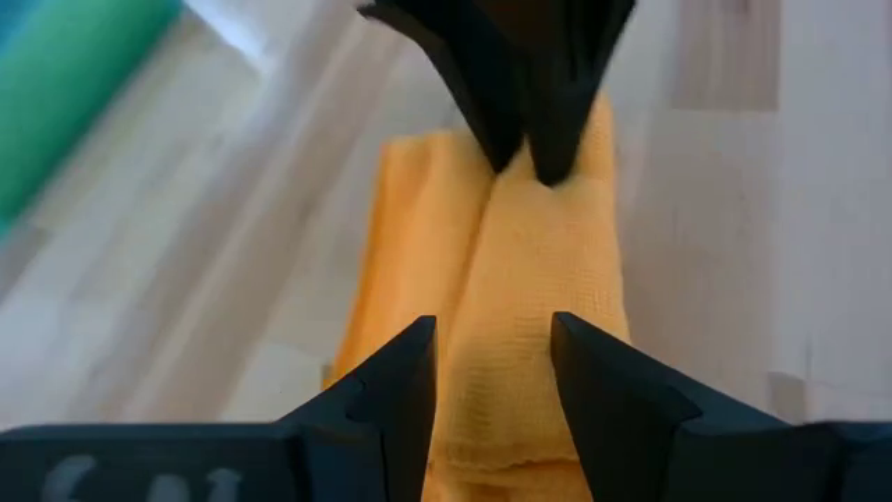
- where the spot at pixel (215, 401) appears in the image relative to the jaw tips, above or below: Below.
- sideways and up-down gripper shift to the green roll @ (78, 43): Left: 26.1 cm / up: 8.7 cm.
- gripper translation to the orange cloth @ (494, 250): Right: 0.4 cm / up: 0.8 cm / forward: 3.8 cm.
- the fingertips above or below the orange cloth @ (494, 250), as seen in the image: Below.
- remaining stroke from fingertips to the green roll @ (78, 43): 23.4 cm.
